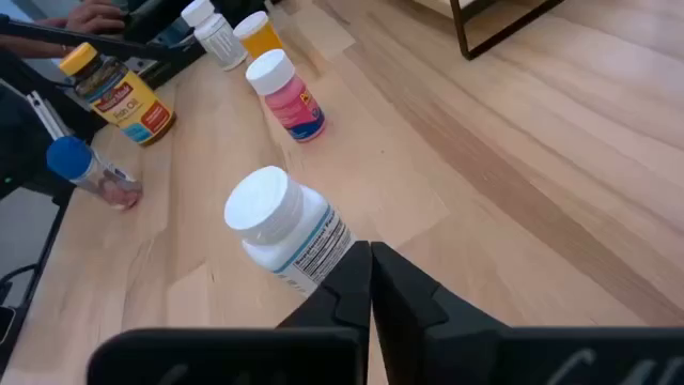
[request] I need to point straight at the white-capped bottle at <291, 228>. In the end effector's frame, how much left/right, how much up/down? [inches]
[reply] Go 1.4in left and 0.8in down.
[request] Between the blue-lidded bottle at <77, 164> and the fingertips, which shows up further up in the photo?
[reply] In the photo, the blue-lidded bottle at <77, 164> appears further up.
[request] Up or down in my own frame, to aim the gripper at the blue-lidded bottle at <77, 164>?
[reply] Go down.
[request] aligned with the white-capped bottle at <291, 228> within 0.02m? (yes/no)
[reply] no
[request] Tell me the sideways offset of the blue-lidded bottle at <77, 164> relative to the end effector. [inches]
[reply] Should be 11.3in left.
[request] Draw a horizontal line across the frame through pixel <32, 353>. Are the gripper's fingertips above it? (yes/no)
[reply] Yes.
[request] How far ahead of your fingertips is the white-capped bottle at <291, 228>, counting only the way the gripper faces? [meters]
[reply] Estimated 0.061m.
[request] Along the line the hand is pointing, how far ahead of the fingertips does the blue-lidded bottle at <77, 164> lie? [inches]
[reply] 10.1in or so.
